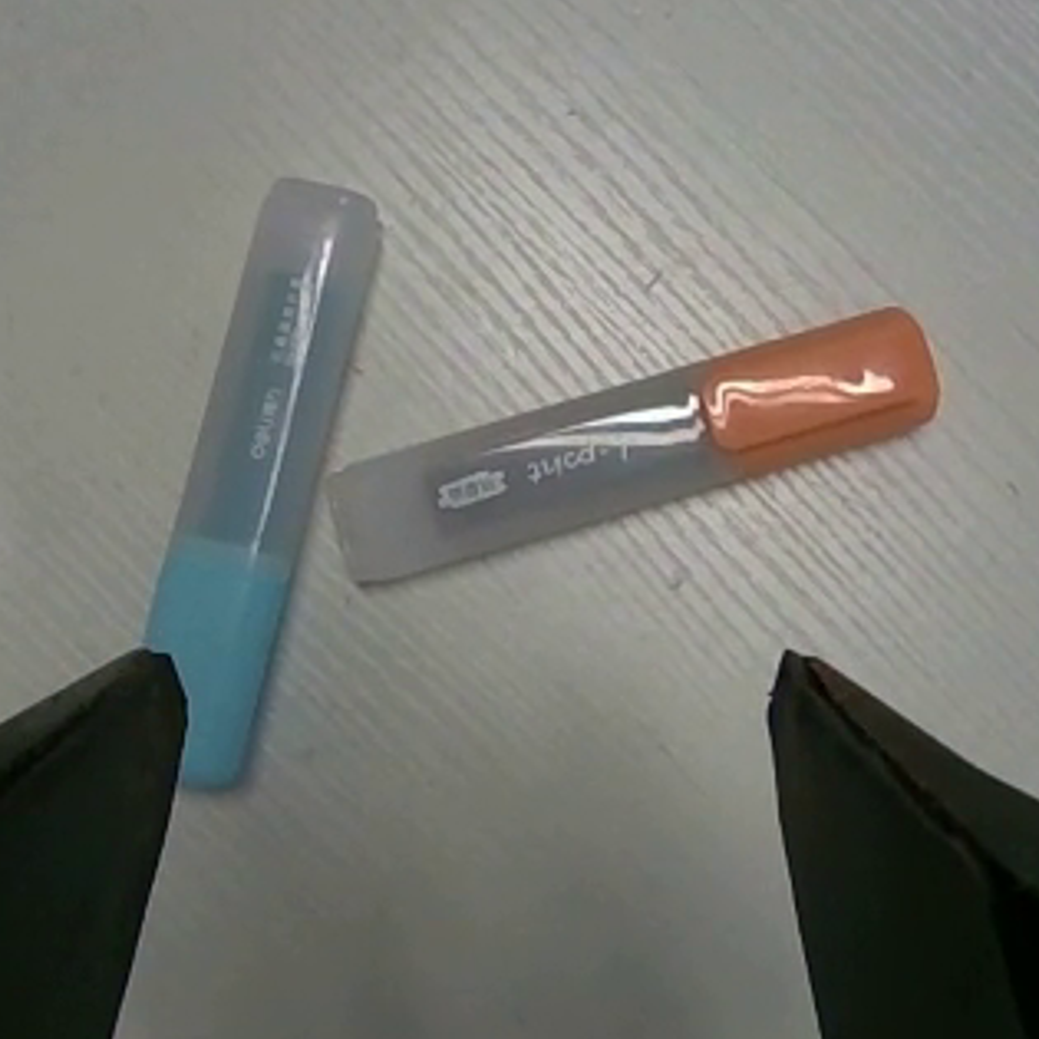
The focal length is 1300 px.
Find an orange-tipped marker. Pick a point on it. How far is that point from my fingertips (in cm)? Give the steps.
Where the fingertips would meet: at (473, 688), depth ~ 14.9 cm
Orange-tipped marker: at (832, 390), depth ~ 24.1 cm
Ahead = object depth - fingertip depth = 24.1 - 14.9 = 9.2 cm
Right of the fingertips ~ 6.3 cm
Down from the fingertips ~ -4.5 cm
Distance = sqrt(ahead**2 + right**2 + down**2) = sqrt(9.2**2 + 6.3**2 + (-4.5)**2) = 12.0 cm
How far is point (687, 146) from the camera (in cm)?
26.1
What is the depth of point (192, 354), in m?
0.263
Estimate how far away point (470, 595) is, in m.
0.258
